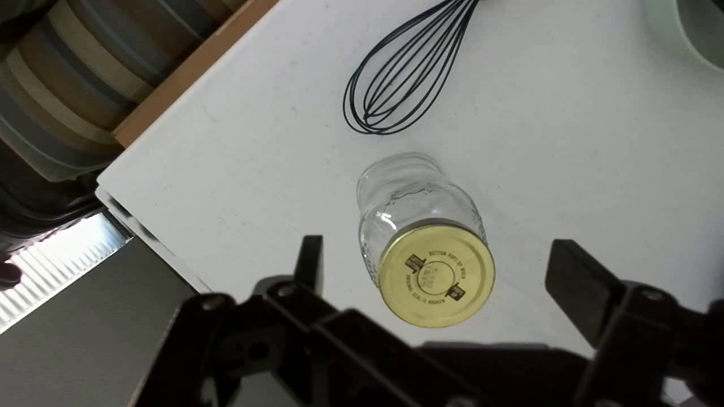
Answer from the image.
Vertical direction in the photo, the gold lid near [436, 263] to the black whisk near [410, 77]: up.
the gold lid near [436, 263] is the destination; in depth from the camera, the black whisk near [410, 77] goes closer
